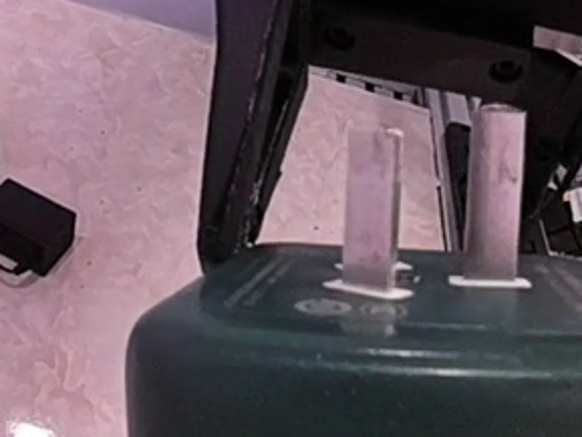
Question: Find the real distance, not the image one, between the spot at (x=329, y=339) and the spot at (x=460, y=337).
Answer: 1.1 cm

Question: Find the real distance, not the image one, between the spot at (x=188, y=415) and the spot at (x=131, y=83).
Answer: 51.9 cm

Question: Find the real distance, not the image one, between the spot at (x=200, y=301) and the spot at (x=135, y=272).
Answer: 35.1 cm

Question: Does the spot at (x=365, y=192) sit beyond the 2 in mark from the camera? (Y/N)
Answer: Y

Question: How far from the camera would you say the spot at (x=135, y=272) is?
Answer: 40.7 cm

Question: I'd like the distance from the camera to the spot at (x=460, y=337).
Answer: 5.9 cm

